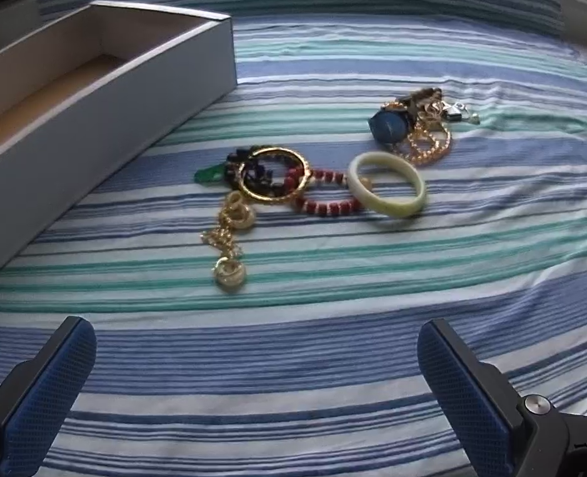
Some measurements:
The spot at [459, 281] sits 29.2 centimeters from the camera.
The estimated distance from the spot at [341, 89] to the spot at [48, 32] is 45.7 centimeters.
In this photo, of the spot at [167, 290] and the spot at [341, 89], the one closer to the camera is the spot at [167, 290].
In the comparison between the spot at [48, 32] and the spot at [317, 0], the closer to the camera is the spot at [48, 32].
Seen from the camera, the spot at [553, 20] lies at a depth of 66.1 centimeters.
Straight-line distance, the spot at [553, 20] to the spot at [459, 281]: 82.7 centimeters.
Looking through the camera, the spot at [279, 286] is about 29.0 centimeters away.
